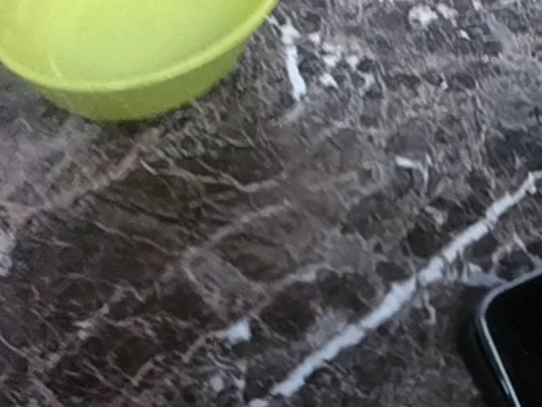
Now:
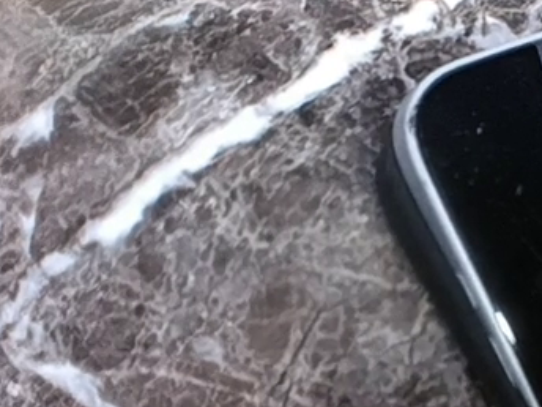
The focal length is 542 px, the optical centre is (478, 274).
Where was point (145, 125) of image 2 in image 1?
[300, 334]
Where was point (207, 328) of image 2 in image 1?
out of view
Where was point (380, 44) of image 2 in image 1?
[415, 288]
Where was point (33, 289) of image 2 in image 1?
out of view
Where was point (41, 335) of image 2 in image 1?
out of view
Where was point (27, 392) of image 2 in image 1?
out of view
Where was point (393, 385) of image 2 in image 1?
out of view
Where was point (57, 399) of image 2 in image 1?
out of view
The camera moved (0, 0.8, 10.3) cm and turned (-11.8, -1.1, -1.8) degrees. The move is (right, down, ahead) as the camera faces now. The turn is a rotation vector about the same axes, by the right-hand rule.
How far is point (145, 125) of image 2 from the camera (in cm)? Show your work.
Same point in image 1: (300, 334)
Lens distortion: too large to triangulate
Depth by eye ≈ 7.9 cm
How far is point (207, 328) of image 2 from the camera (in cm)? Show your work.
Same point in image 1: out of view, so can't triangulate
Depth by eye ≈ 8.3 cm
